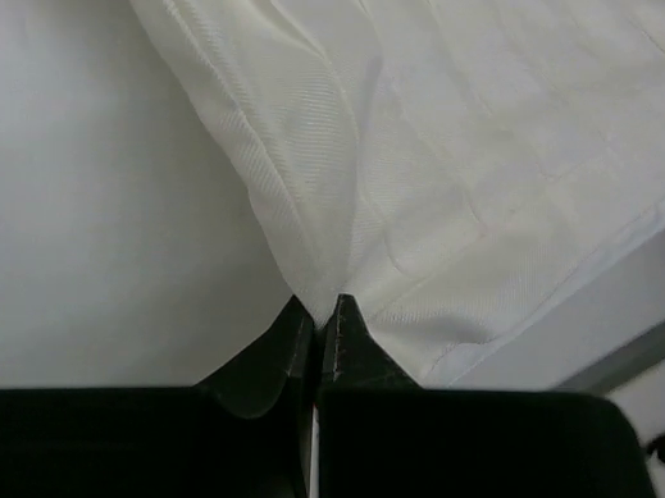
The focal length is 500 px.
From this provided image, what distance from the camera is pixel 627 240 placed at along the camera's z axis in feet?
0.816

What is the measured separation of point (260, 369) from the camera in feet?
0.291

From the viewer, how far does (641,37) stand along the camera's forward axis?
0.318 m

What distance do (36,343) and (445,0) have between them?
0.258 meters

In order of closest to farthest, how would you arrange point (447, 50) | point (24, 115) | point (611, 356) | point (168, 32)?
1. point (168, 32)
2. point (24, 115)
3. point (447, 50)
4. point (611, 356)

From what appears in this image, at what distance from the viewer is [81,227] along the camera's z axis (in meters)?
0.224

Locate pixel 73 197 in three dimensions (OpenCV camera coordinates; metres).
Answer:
(-0.113, -0.022, 0.221)

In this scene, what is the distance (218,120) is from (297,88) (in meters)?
0.038

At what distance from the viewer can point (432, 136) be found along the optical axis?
9.86 inches

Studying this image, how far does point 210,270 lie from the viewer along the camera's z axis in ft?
0.821

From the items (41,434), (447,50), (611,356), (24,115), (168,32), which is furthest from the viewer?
(611,356)

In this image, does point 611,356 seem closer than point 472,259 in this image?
No

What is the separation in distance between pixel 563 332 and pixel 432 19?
0.234 metres

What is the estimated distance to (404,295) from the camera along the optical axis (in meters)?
0.201

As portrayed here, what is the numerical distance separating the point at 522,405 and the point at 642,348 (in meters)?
0.437

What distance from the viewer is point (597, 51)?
0.996 feet

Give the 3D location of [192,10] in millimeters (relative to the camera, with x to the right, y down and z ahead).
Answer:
(-49, -84, 178)

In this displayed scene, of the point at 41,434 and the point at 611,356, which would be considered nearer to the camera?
the point at 41,434

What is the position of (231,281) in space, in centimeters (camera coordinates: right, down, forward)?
(-5.1, 1.6, 25.5)

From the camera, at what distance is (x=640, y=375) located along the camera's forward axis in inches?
15.69

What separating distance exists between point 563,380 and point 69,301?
1.076 feet

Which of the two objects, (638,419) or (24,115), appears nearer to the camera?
(24,115)

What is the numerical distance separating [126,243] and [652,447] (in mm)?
449
